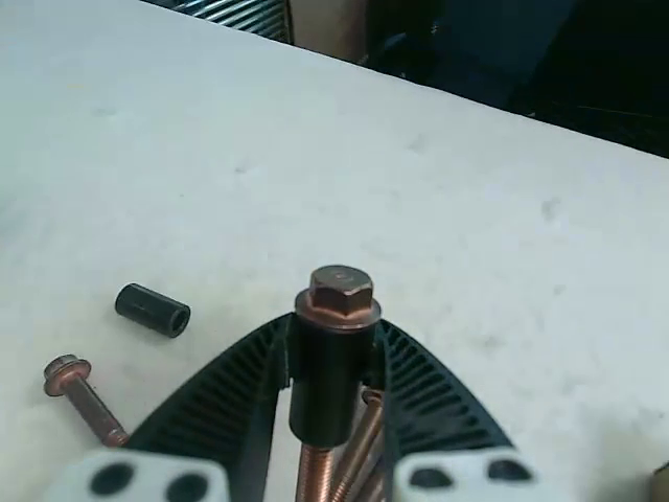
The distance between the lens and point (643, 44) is 58.4 centimetres.
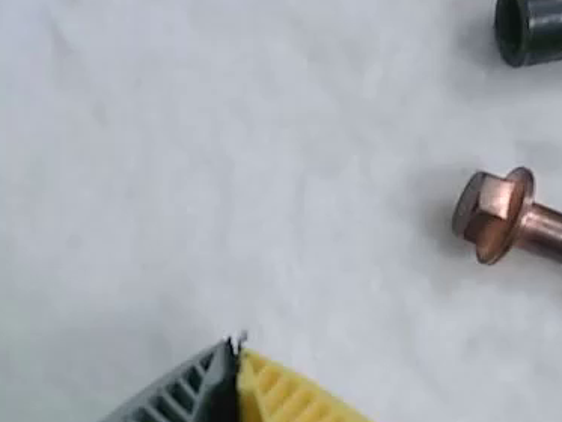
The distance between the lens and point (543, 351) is 15.6 centimetres.
